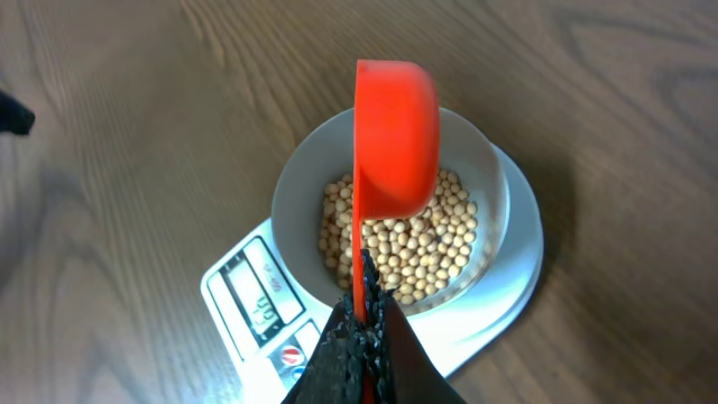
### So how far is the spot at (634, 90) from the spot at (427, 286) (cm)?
21.4 cm

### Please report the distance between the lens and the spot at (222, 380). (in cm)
25.0 cm

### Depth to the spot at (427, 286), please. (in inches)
7.8 in

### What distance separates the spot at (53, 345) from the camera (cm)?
29.7 cm

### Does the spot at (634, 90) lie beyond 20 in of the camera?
no

